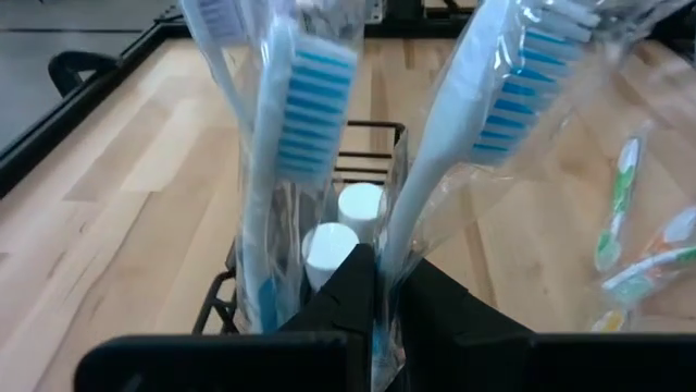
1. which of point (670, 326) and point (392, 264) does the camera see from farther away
Point (670, 326).
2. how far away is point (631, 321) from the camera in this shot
22.0 cm.
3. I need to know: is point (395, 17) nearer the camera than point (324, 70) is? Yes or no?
No.
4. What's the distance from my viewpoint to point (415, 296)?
7.7 cm.
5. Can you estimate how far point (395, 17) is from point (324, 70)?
50.9 cm.
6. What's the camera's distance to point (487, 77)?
7.1 cm.
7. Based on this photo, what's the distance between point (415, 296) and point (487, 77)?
4.8 cm.
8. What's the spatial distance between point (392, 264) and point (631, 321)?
22.1 cm.
